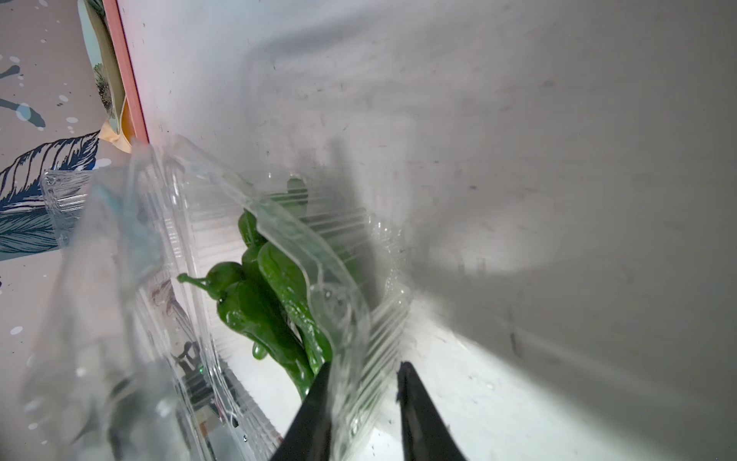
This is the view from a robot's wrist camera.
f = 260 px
Is the spot at (424, 124) further back in the scene than the spot at (666, 329)?
[A] No
[B] Yes
[B]

Figure out whether the spot at (553, 386) or the spot at (123, 51) is nearer the camera.
[A] the spot at (553, 386)
[B] the spot at (123, 51)
[A]

I want to know how far the spot at (577, 436) is from the spot at (657, 390).
[A] 6 centimetres
[B] 3 centimetres
[B]

I want to know how far the spot at (577, 436) is from the camera.
[A] 2 centimetres
[B] 1 centimetre
[C] 8 centimetres
[D] 4 centimetres
[C]

